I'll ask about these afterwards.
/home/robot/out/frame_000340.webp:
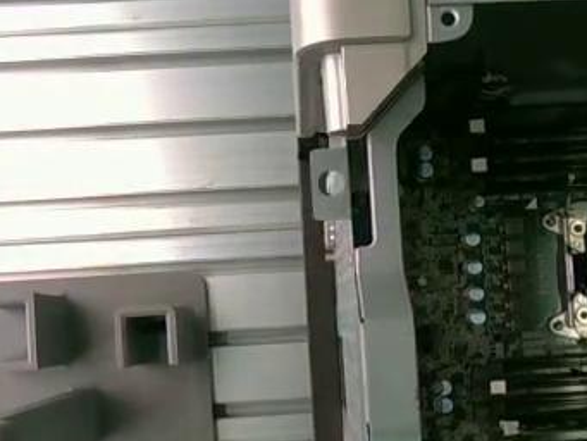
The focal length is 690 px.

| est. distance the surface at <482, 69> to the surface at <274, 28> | 5 in |
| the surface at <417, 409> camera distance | 8 in |
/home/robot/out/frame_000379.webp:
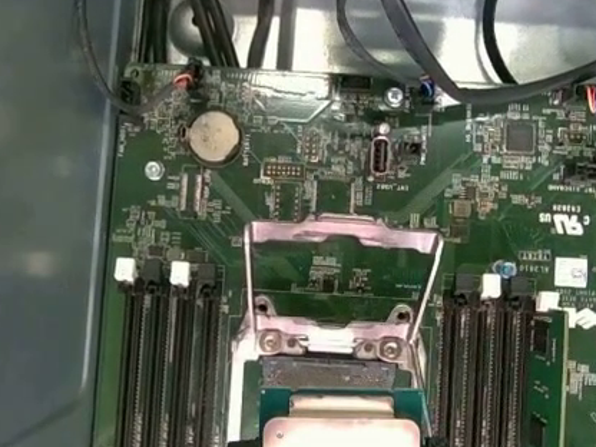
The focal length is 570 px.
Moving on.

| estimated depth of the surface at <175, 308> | 9 in |
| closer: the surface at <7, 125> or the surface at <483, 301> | the surface at <7, 125> |
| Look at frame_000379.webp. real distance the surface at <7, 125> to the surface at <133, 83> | 3 in |
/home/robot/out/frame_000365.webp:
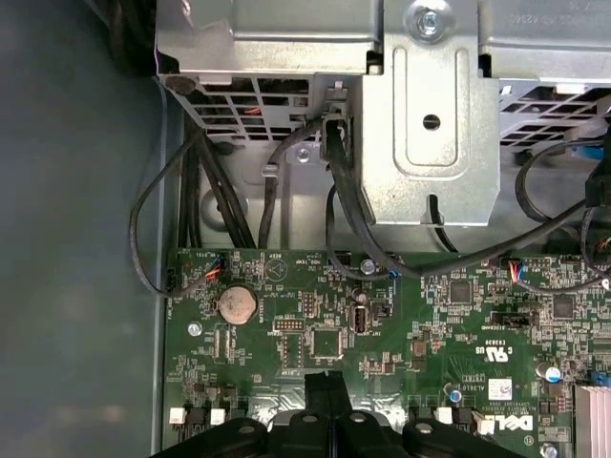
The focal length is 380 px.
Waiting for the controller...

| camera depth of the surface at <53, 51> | 5 in |
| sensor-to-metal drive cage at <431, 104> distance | 5 in |
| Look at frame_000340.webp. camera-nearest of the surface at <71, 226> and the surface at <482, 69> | the surface at <482, 69> |
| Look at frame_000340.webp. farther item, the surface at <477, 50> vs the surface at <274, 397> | the surface at <274, 397> |
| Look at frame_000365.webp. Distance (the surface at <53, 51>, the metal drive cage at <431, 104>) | 5 in |
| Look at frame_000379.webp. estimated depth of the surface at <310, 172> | 9 in |
